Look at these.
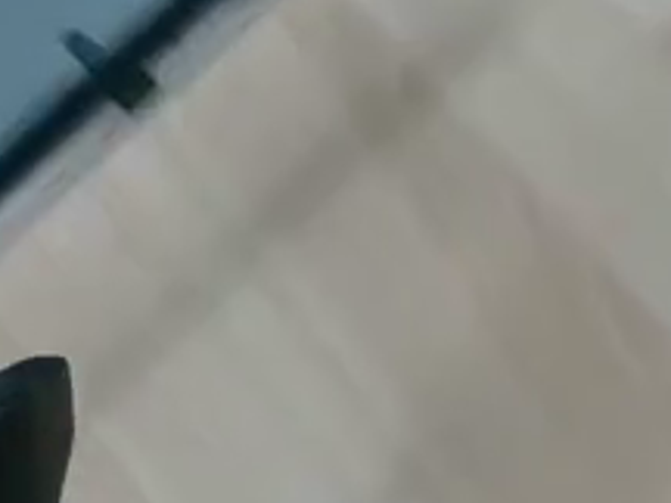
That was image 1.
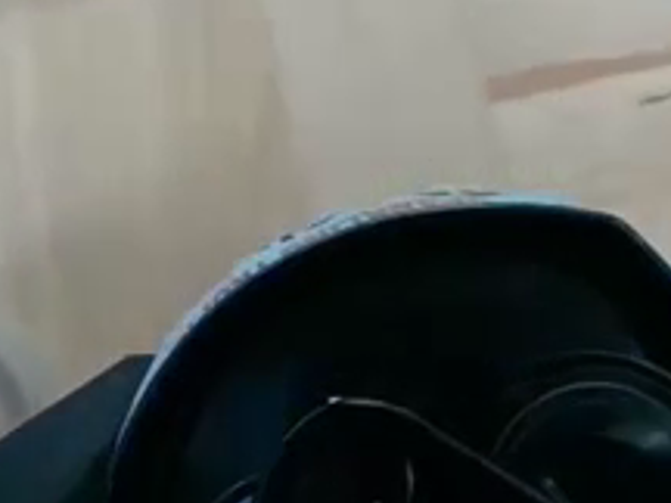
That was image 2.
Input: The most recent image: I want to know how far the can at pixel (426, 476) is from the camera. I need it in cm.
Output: Around 7.4cm.
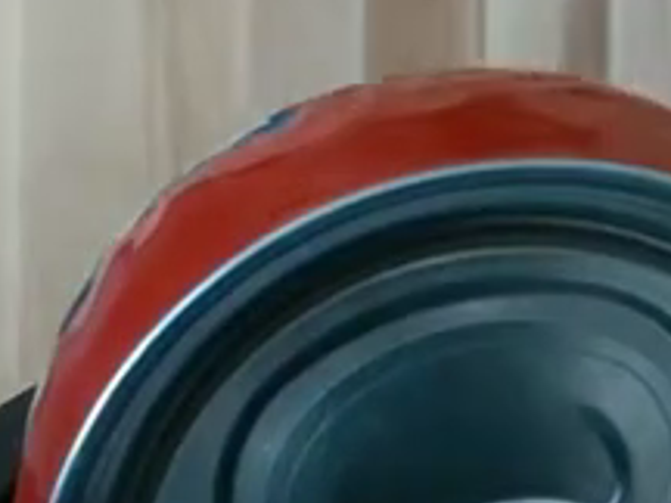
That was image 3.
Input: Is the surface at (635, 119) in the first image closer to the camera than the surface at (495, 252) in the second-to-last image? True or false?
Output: False.
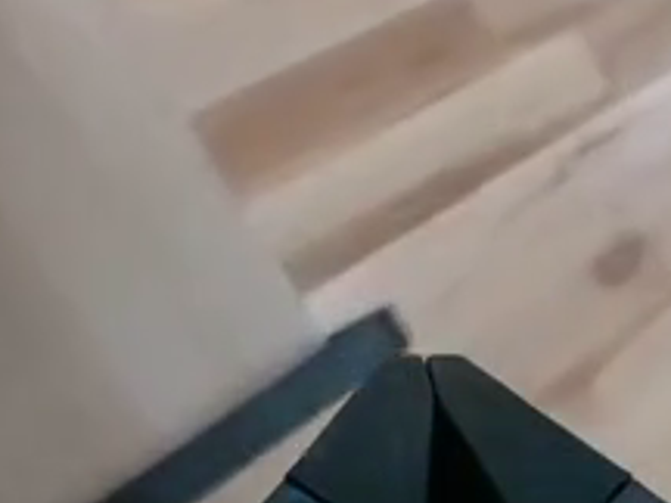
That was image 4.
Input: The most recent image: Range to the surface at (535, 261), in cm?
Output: Around 45.8cm.
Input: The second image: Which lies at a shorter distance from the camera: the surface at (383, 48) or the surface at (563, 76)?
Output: The surface at (383, 48).
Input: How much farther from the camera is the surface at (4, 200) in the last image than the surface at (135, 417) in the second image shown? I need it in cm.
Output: 14.8cm.
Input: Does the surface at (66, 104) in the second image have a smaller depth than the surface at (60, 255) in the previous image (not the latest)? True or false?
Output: True.
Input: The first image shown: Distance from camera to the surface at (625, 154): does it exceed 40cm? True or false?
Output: False.
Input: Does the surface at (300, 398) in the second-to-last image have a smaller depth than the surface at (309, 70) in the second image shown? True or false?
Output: True.
